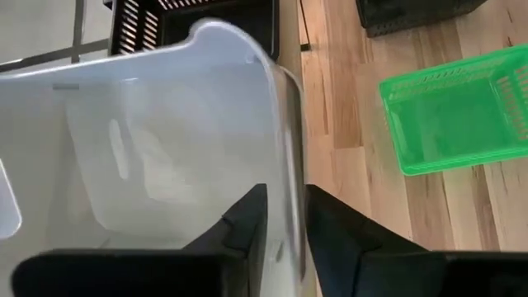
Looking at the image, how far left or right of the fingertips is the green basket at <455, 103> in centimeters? 22.9 right
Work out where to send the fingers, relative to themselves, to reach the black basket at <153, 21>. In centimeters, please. 13.2 left, 8.8 up, 21.6 forward
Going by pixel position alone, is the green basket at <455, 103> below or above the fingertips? above
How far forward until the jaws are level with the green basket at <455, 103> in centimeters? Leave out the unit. 23.9
